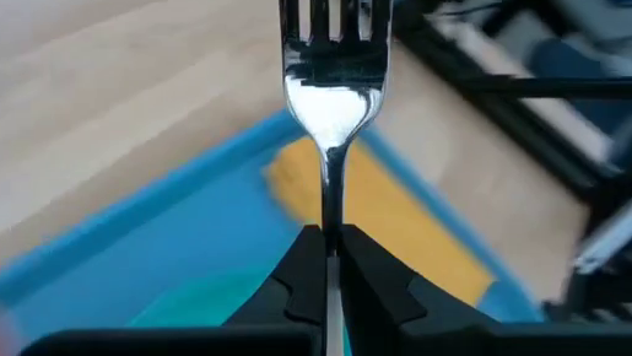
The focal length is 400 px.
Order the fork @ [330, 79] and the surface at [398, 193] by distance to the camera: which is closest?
The fork @ [330, 79].
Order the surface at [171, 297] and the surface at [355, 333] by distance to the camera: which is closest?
The surface at [355, 333].
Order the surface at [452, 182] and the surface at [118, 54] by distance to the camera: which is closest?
The surface at [118, 54].
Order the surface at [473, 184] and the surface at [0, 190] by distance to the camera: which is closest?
The surface at [0, 190].
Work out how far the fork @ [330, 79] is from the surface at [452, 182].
Roughly 17.2 inches.
